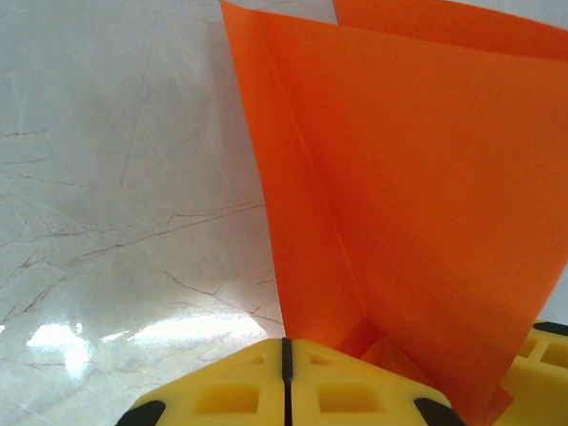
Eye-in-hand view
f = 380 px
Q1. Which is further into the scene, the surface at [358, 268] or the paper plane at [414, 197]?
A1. surface at [358, 268]

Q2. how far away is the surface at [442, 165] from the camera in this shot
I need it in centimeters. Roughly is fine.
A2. 9

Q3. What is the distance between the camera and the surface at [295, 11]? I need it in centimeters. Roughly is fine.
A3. 10

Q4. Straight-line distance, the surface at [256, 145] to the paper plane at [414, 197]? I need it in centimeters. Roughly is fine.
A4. 5

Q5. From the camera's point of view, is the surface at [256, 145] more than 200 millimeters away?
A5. no

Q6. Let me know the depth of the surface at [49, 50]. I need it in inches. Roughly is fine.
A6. 3

